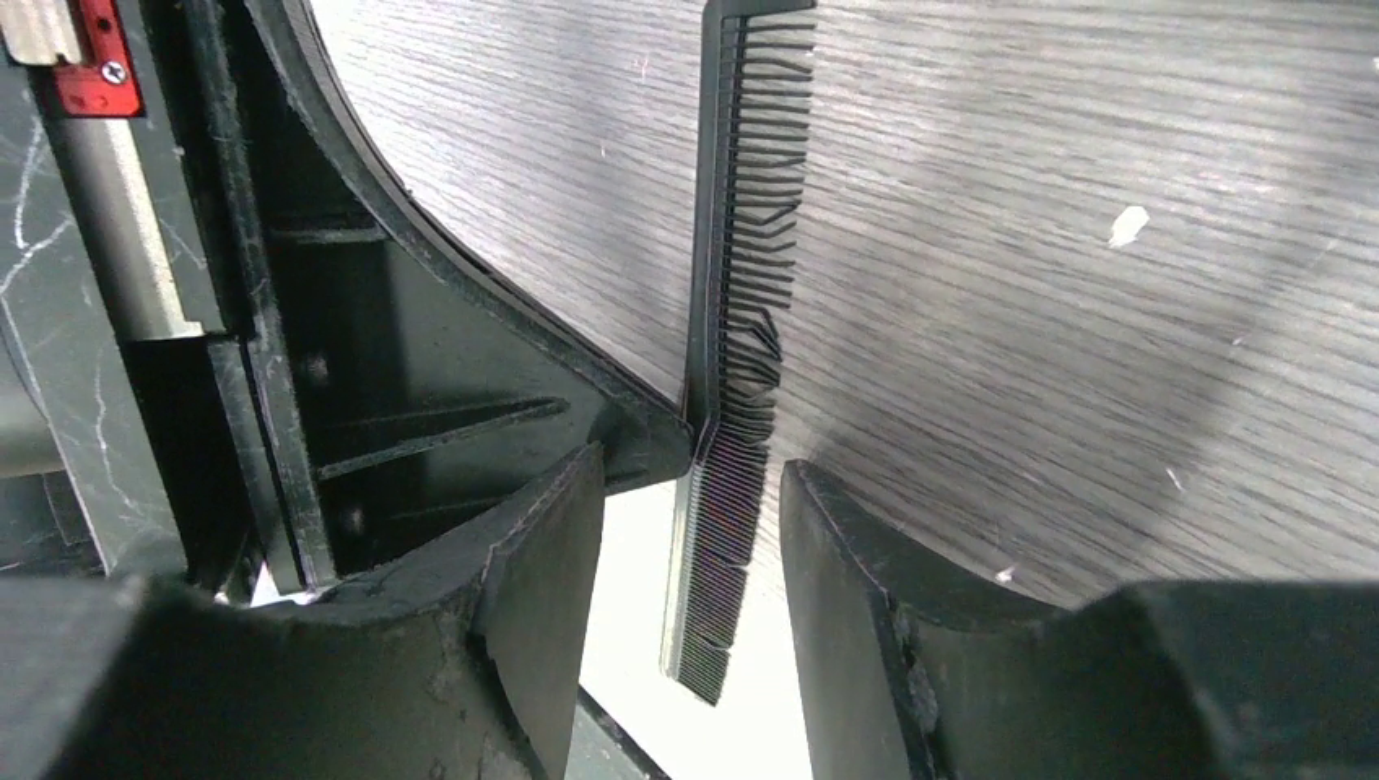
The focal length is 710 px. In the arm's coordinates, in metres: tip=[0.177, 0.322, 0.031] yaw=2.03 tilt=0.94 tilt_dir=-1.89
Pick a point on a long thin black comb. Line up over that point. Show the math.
Long thin black comb: pixel (753, 80)
Where the gripper would land: (738, 449)
Gap right in the picture ≈ 0.005 m
Gap up in the picture ≈ 0.078 m
Picture right, in the arm's axes = (cos(yaw), sin(yaw)) = (cos(2.03), sin(2.03)) = (-0.443, 0.896)
Picture up, in the arm's axes = (-sin(yaw), cos(yaw)) = (-0.896, -0.443)
Move = gap right × picture right + gap up × picture up = 0.005 × (-0.443, 0.896) + 0.078 × (-0.896, -0.443) = (-0.072, -0.030) m
Goal = tip + move = (0.177, 0.322) + (-0.072, -0.030) = (0.105, 0.292) m
Distance to move = √((-0.072)² + (-0.030)²) = 0.078 m
Already lined up (within 0.02 m)? 0.078 ≥ 0.02, so no
